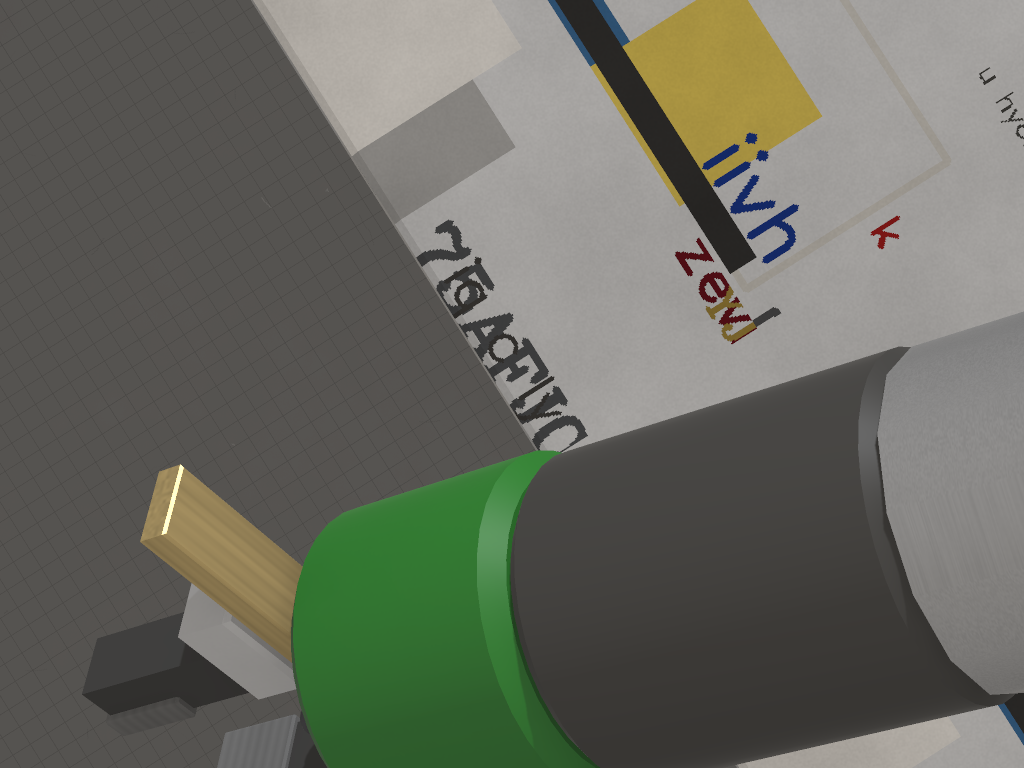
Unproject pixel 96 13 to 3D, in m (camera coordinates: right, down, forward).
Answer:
(-0.255, -0.228, 1.603)

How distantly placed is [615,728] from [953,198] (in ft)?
0.941

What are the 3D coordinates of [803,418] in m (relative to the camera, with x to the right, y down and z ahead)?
(0.046, 0.005, 0.411)

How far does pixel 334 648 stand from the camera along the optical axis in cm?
45.0

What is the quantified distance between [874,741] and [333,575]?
255 mm

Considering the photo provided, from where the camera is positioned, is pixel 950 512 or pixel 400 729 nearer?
pixel 950 512

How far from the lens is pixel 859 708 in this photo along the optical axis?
1.353 feet

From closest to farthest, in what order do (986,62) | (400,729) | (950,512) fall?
(950,512)
(400,729)
(986,62)

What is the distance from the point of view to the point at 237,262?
159.6 centimetres

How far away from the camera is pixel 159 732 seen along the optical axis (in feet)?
5.193

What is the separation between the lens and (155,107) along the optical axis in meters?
1.600

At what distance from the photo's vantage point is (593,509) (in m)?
0.428

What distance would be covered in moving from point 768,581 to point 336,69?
1.010 ft

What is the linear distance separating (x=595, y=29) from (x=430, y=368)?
0.920m

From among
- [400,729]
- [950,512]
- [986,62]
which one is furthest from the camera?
[986,62]

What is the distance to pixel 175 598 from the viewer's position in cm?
158.7

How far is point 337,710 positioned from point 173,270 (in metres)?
1.166

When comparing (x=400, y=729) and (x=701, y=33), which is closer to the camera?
(x=400, y=729)

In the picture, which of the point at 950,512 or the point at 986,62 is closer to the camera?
the point at 950,512

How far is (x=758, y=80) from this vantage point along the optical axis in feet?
2.227

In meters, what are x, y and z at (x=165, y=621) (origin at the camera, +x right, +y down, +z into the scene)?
(-0.065, 0.044, 0.487)

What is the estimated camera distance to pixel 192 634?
46.2cm
